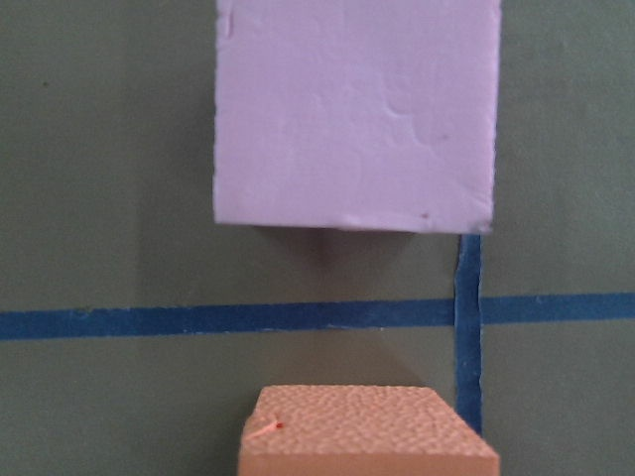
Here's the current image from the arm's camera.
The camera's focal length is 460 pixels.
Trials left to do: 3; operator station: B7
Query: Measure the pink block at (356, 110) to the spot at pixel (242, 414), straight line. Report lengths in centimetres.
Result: 11.4
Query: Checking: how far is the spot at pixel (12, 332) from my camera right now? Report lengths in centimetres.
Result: 15.7
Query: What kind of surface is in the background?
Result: It is a plain, flat, greyish surface.
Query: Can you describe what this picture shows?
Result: A pinkish-purple block and an orange block are seen close up, with crossing strips of blue tape between and beside them.
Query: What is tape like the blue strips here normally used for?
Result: Masking or marking lines
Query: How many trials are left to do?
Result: 3 trials
